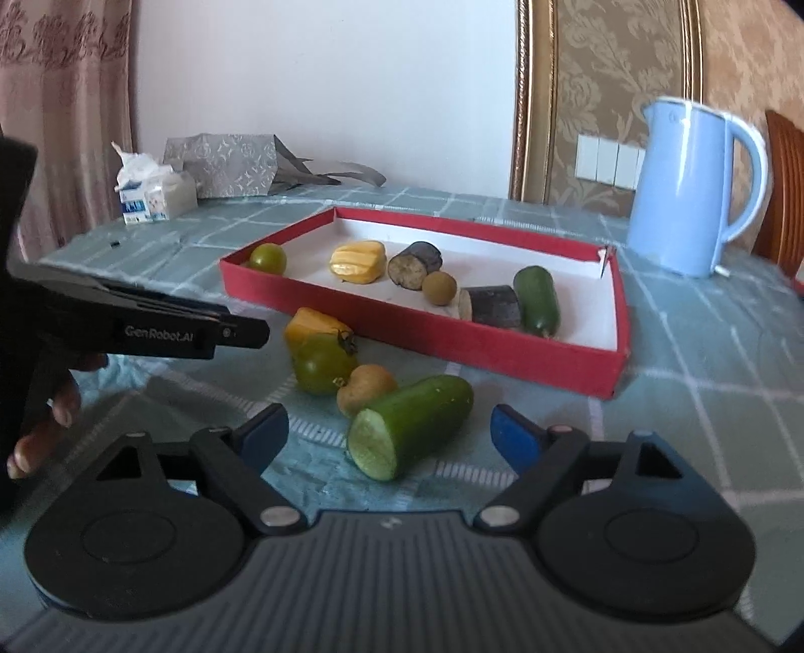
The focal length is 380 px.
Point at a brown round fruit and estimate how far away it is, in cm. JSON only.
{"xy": [438, 288], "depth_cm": 28.6}
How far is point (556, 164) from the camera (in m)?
0.648
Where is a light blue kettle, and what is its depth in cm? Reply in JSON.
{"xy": [689, 191], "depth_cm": 34.4}
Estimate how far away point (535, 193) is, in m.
0.685
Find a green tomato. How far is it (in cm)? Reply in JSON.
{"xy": [269, 259], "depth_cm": 31.5}
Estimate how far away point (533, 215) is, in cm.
55.1
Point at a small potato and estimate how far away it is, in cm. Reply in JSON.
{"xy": [365, 387], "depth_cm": 17.8}
